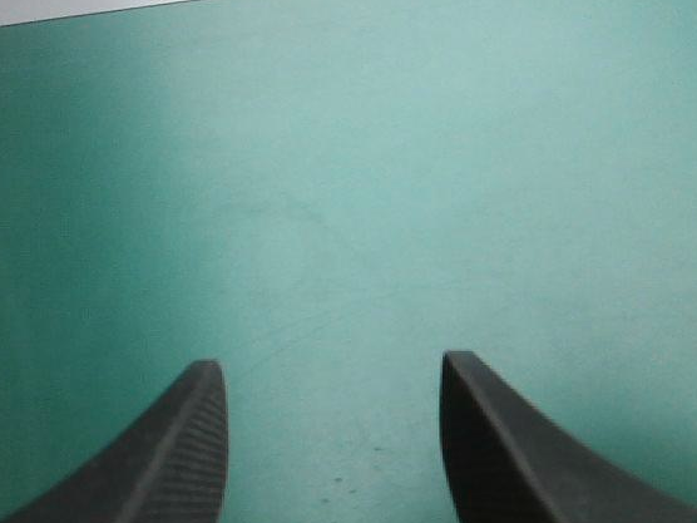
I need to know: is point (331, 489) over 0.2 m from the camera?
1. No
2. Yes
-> 2
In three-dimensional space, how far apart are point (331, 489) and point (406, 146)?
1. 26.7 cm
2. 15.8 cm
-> 1
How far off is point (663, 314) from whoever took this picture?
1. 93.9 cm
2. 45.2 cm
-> 2
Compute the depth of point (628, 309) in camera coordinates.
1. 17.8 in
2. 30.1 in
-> 1
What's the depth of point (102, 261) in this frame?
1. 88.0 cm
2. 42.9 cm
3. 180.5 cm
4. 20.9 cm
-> 2
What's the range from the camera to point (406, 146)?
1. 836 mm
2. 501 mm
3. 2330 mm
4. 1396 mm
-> 2
